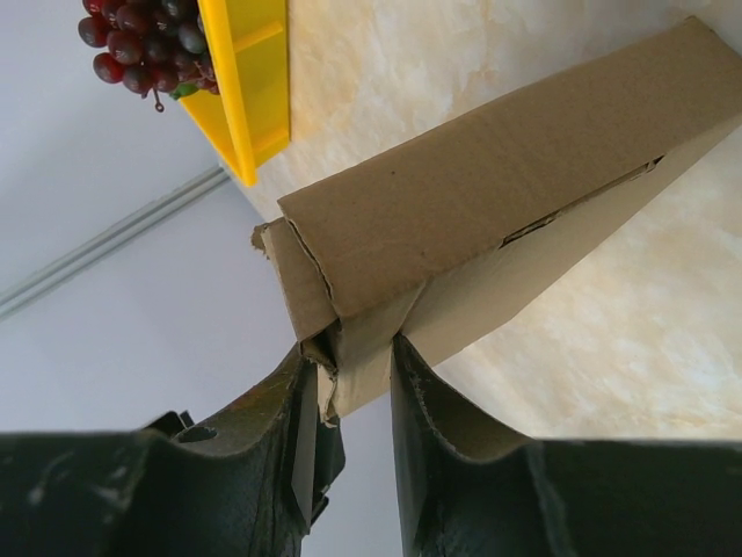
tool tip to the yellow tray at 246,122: 269 millimetres.
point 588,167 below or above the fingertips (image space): Above.
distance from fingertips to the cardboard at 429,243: 62 millimetres.
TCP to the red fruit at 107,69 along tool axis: 238 millimetres.
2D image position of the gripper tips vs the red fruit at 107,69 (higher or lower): Lower.
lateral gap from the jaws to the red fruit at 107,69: Left by 181 millimetres.
